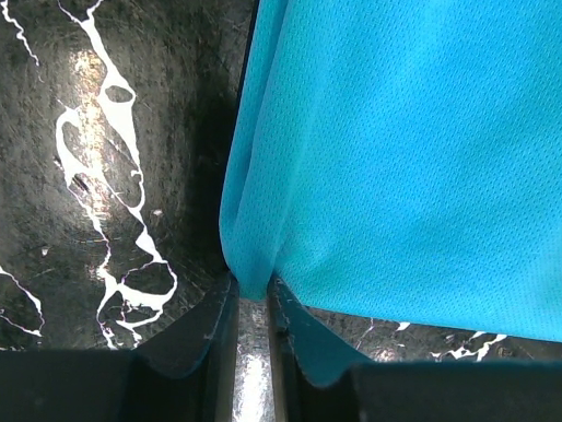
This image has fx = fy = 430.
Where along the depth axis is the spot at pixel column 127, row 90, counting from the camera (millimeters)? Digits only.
122
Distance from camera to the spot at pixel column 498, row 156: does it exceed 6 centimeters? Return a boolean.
True
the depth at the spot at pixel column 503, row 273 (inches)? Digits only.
6
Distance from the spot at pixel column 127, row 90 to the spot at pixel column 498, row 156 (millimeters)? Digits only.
114
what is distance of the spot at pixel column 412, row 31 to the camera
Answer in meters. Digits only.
0.12
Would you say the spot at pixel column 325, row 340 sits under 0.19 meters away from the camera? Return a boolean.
True
